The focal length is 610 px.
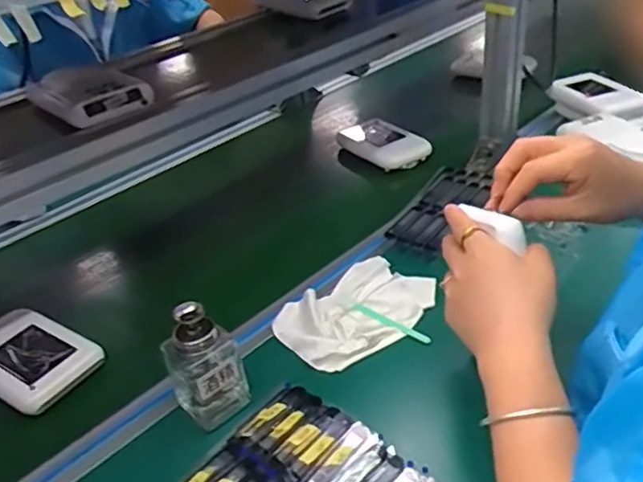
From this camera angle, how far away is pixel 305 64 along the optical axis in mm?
732

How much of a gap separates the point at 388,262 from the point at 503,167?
0.790 ft

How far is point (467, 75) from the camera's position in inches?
49.34

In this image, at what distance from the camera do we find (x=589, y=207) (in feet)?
1.613

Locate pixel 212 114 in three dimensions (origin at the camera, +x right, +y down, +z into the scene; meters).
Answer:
(-0.116, -0.135, 0.654)

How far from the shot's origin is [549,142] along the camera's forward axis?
494mm

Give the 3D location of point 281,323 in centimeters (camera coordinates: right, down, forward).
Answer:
(-4.2, 8.7, 64.8)

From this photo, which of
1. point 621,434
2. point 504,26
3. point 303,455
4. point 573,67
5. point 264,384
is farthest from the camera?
point 573,67

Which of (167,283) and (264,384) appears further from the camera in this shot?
(167,283)

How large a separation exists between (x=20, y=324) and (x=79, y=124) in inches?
8.78

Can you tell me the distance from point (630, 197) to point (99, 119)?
0.476 m

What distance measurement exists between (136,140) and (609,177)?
0.421m

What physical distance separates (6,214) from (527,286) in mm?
444

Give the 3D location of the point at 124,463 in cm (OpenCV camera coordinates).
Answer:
(-17.1, 19.4, 53.2)

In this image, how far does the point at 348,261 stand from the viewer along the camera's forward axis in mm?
739

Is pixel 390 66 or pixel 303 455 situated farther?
pixel 390 66

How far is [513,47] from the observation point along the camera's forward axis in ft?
2.703

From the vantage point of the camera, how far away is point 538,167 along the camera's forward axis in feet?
1.590

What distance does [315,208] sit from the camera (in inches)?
38.23

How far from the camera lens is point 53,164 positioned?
0.536m

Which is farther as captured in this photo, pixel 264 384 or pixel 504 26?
pixel 504 26

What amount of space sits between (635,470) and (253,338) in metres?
0.420

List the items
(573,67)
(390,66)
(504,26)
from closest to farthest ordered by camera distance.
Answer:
1. (504,26)
2. (573,67)
3. (390,66)
